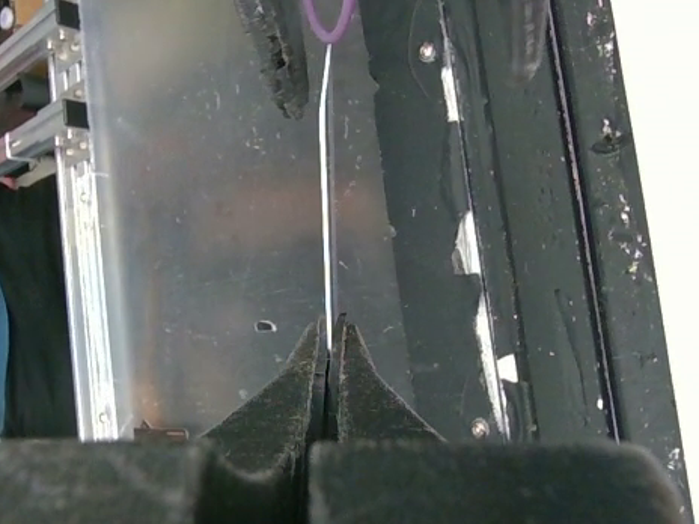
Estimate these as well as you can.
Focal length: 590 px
[INFO] depth reading for the point at (470, 372) (inches): 14.4
[INFO] the point at (332, 133) z-depth (inches): 17.0
[INFO] the point at (494, 83) camera depth (inches): 13.9
[INFO] the point at (591, 333) camera range (inches): 12.8
[INFO] the point at (482, 228) depth (from camera) (inches): 14.2
[INFO] the point at (332, 133) distance from the point at (470, 372) (inches): 7.7
[INFO] point-to-point distance the point at (482, 228)–the point at (451, 29) (inches): 5.0
[INFO] the point at (59, 283) distance to camera (inches): 35.5
